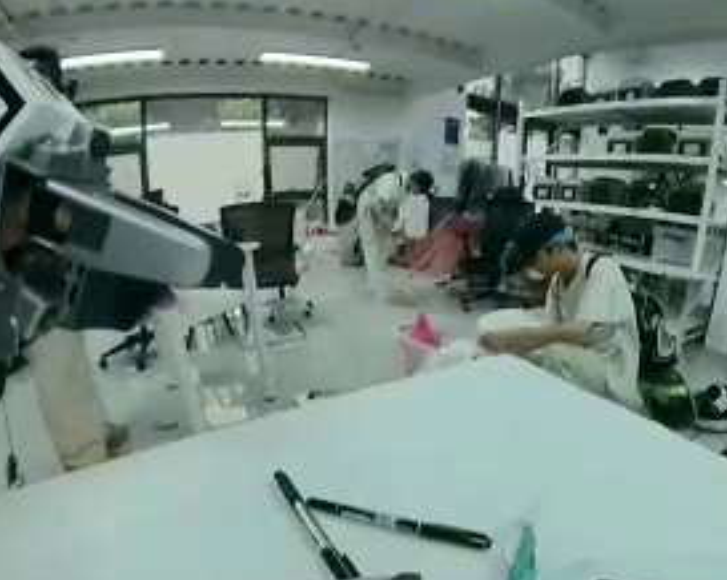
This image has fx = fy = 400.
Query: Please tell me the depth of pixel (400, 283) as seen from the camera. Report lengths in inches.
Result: 169.7in
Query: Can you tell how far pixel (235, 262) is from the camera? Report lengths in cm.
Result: 25.7cm
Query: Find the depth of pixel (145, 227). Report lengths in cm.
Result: 21.1cm
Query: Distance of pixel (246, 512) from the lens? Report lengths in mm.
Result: 287mm
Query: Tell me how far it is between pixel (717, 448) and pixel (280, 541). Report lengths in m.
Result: 1.885m
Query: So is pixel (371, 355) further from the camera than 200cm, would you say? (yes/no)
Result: yes
